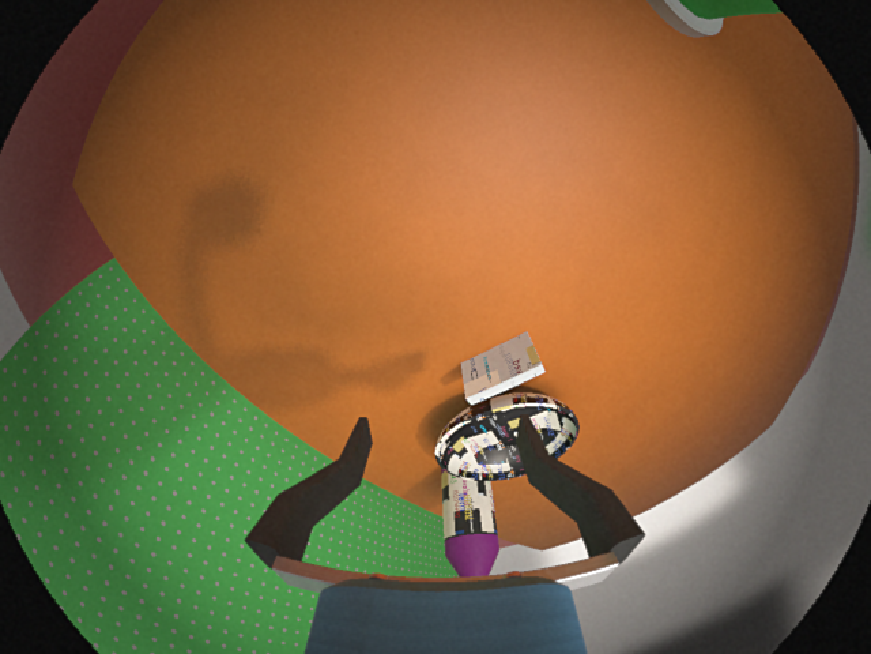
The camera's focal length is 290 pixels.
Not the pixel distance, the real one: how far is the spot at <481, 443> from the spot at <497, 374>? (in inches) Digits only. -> 5.5
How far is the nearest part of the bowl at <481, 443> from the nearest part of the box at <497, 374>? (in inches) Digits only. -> 0.7
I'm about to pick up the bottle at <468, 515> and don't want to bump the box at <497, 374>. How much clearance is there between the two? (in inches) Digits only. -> 6.1
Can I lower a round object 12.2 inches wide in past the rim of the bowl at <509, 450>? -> no
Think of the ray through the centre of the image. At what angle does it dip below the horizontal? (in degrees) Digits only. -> 55
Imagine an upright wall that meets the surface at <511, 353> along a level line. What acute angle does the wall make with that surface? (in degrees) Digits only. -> 0
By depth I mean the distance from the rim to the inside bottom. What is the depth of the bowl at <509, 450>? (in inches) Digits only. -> 1.2
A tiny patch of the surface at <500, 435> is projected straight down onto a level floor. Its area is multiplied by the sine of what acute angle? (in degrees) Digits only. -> 90
